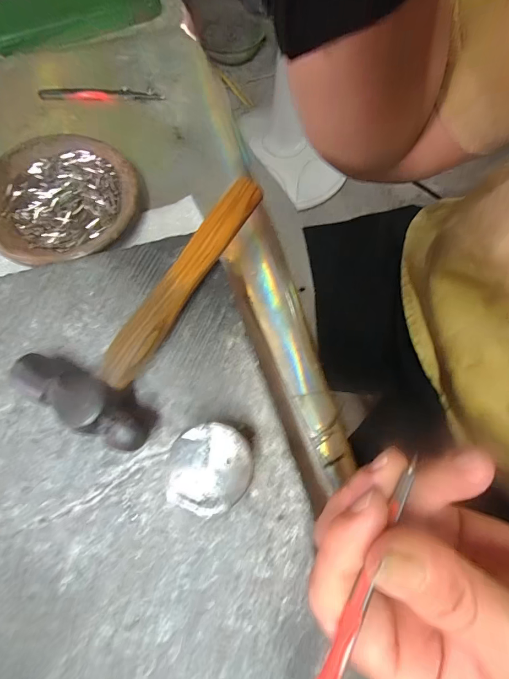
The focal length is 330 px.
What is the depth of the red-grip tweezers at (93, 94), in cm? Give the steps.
Edge pixels: (38, 94), (162, 95)
Actual size across the view ≈ 10.8 cm
Apparent size = √((162 − 38)² + (95 − 94)²) = 124 px
Distance = focal length × actual size ÷ apparent size = 330 × 10.8 ÷ 124 = 28.7 cm
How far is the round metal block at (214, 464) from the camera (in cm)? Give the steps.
Edge pixels: (209, 422), (209, 518)
Actual size across the view ≈ 4.1 cm
Apparent size = 518 − 422 = 96 px
Distance = focal length × actual size ÷ apparent size = 330 × 4.1 ÷ 96 = 14.1 cm
